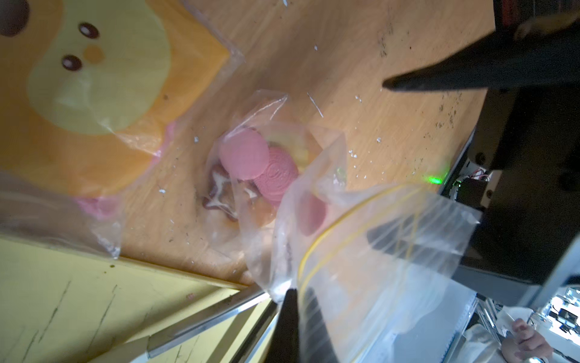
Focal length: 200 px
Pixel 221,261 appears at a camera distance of 19.9 centimeters.
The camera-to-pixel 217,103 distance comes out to 16.7 centimeters.
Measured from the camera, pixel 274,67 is 18.5 centimeters away.
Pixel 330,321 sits 8.1 centimeters from the camera.
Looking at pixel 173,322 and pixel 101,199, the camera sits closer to pixel 101,199.
